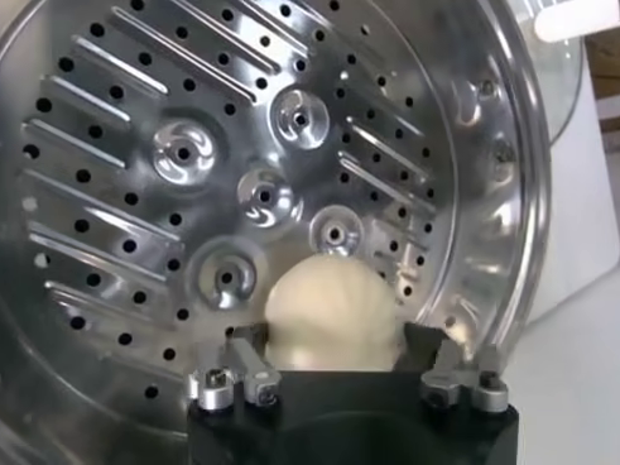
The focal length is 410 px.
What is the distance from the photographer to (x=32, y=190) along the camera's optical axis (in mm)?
203

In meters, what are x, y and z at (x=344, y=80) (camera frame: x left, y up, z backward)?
(-0.022, 0.097, -0.264)

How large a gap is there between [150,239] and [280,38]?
5.47 inches

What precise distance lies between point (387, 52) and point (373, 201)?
9.9cm

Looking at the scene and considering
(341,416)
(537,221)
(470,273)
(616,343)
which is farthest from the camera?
(616,343)

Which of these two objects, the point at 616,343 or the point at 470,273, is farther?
the point at 616,343

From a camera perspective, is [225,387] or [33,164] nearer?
[225,387]

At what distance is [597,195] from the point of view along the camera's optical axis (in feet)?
1.995

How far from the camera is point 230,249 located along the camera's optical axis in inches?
9.53

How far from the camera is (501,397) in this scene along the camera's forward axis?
143 mm

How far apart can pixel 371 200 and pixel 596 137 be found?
0.514 meters

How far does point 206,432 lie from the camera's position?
13.2 cm

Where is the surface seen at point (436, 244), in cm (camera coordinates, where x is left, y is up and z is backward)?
(-9.2, -0.9, -29.9)

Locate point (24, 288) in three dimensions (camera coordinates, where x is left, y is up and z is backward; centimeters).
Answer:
(13.8, -2.7, -20.1)

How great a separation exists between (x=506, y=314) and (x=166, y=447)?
0.202m

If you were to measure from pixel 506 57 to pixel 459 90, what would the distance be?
0.043m

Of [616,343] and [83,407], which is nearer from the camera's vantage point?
[83,407]

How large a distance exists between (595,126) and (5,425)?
73.0cm

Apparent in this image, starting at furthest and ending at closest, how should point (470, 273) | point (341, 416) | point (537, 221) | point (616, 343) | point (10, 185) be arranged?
point (616, 343), point (470, 273), point (537, 221), point (10, 185), point (341, 416)

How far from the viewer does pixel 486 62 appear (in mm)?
240

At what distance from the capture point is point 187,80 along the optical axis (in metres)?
0.227

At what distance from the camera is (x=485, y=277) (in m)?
0.263

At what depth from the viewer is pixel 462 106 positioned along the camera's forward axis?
273mm
